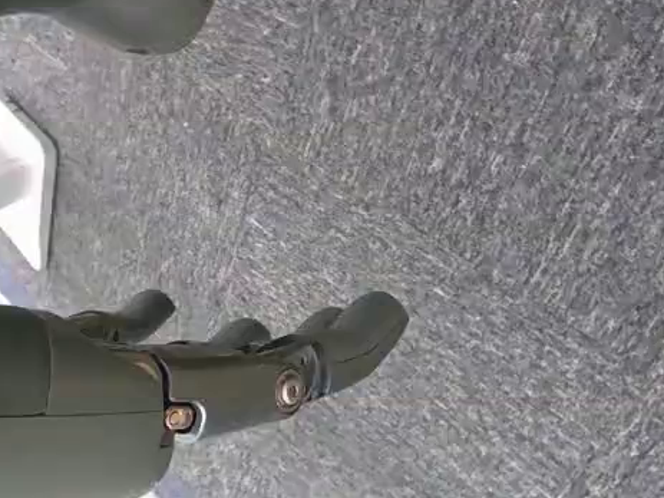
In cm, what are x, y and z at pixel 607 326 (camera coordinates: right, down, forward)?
(23.1, 6.7, 57.1)

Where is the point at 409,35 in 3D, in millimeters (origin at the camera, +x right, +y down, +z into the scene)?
(71, -205, 620)

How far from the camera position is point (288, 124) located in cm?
73.9

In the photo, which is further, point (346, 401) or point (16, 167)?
point (16, 167)

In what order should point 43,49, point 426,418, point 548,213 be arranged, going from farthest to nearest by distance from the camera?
point 43,49 → point 426,418 → point 548,213

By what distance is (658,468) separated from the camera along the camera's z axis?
577mm

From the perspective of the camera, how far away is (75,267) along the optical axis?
114.2cm

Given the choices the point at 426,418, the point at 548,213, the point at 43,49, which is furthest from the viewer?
the point at 43,49

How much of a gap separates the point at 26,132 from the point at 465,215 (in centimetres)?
87.2

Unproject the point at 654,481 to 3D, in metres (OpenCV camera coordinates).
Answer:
(0.275, 0.202, 0.581)

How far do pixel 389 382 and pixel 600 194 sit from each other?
310mm

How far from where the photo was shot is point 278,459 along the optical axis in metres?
0.89

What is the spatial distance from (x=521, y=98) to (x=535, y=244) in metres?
0.13

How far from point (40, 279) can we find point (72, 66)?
1.578ft

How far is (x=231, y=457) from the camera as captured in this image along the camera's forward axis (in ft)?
3.15

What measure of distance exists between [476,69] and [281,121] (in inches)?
9.63

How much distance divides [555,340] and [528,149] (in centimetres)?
17.5

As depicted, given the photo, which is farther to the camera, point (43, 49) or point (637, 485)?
point (43, 49)

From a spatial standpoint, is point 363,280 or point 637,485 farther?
point 363,280

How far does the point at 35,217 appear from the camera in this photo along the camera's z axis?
1.16 m

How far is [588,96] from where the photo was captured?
538 mm

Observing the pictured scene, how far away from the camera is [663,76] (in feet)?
1.65

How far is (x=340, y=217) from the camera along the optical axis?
0.72 m
